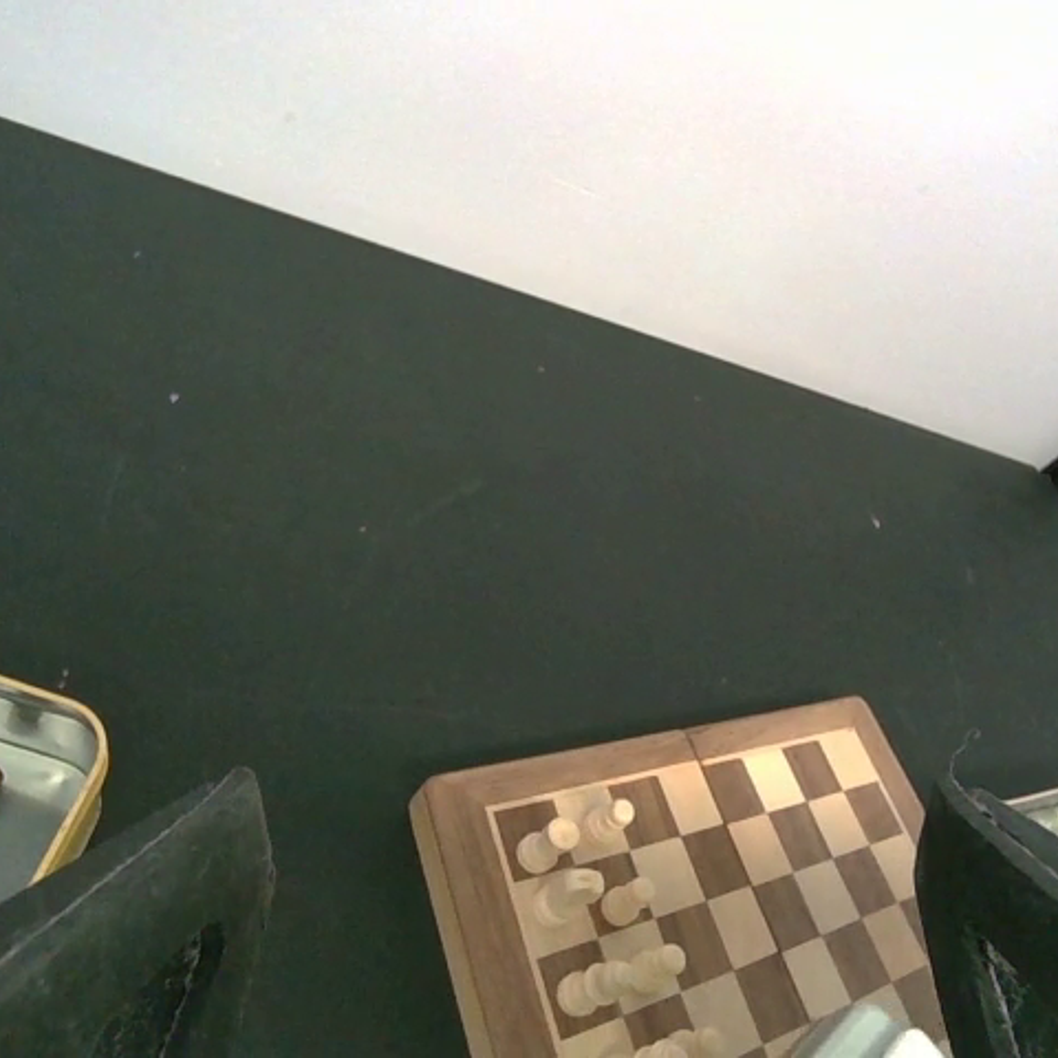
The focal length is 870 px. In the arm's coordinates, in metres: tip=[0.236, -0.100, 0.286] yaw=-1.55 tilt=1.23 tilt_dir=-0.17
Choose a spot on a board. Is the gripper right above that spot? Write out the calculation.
Board: pixel (461, 880)
Going straight down, the gripper lands: below the picture
Error right in the picture ~ 0.069 m
Error up in the picture ~ 0.090 m
Picture right, in the arm's axes = (cos(yaw), sin(yaw)) = (cos(-1.55), sin(-1.55)) = (0.021, -1.000)
Picture up, in the arm's axes = (-sin(yaw), cos(yaw)) = (1.000, 0.021)
Move = error right * picture right + error up * picture up = 0.069 * (0.021, -1.000) + 0.090 * (1.000, 0.021) = (0.091, -0.067) m
Goal = tip + move = (0.236, -0.100) + (0.091, -0.067) = (0.327, -0.167) m
Distance to move = sqrt(0.091**2 + (-0.067)**2) = 0.113 m
Lined up (within 0.02 m)? 0.113 >= 0.02, so no
